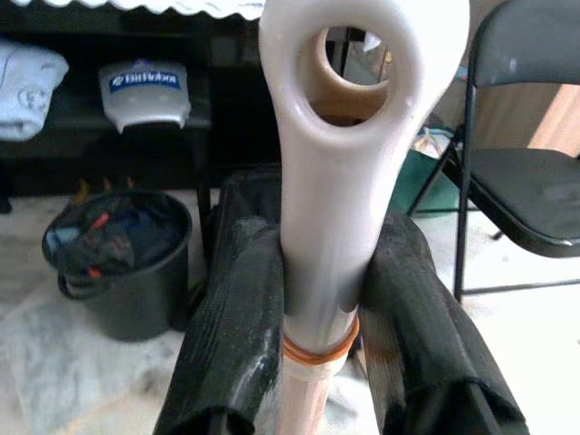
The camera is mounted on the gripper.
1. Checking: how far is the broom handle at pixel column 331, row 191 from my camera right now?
About 6.5 cm.
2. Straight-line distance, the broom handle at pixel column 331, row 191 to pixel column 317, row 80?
approx 2.1 cm
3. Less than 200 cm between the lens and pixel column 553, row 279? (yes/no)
yes
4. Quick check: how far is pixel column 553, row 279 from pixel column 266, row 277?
138.7 cm or so.
